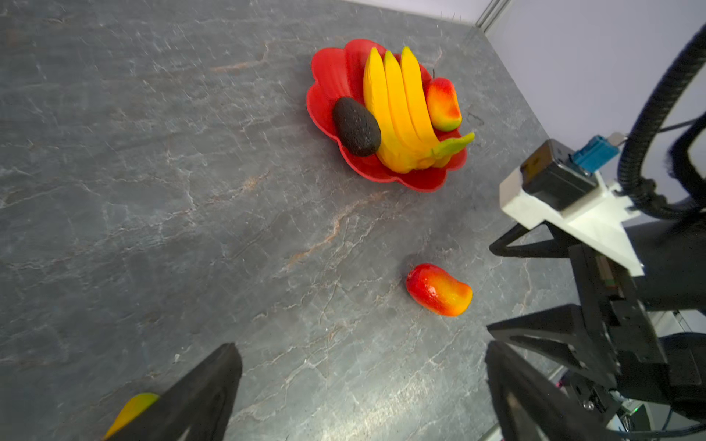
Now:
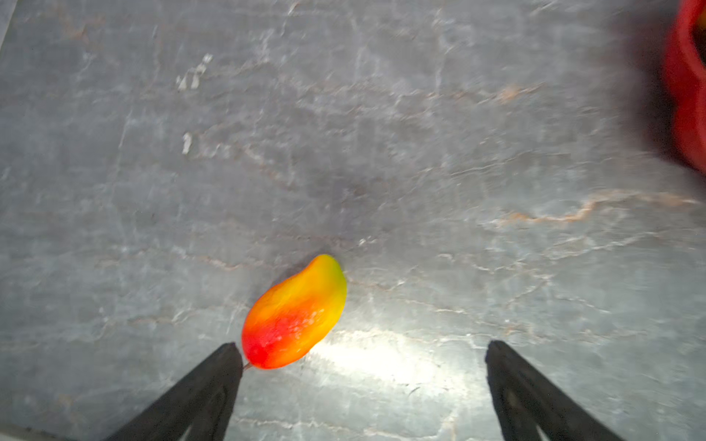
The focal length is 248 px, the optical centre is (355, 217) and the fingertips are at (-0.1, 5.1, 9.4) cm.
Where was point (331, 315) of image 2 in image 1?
out of view
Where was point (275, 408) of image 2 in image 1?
out of view
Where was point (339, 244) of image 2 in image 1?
[153, 375]
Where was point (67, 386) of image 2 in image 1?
out of view
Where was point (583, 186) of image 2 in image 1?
[328, 214]
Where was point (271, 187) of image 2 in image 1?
[41, 376]
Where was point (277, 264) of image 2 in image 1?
out of view
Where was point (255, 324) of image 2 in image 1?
out of view
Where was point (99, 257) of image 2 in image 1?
out of view
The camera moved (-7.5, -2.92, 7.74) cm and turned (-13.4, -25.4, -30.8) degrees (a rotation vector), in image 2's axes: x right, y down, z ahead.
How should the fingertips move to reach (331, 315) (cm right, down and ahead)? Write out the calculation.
In image 1: out of view, so can't triangulate
Depth ≈ 16.4 cm
Right of the camera ≈ -1.6 cm
Down from the camera ≈ 6.1 cm
Offset = (right, down, depth) - fingertips = (-1.6, 6.1, 16.4) - (-0.1, 5.1, 9.4) = (-1.5, 1.0, 7.0) cm
Between the fingers? no
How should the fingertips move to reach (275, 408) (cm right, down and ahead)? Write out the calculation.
In image 1: out of view, so can't triangulate
Depth ≈ 19.5 cm
Right of the camera ≈ -6.3 cm
Down from the camera ≈ 14.1 cm
Offset = (right, down, depth) - fingertips = (-6.3, 14.1, 19.5) - (-0.1, 5.1, 9.4) = (-6.2, 9.0, 10.1) cm
Between the fingers? no
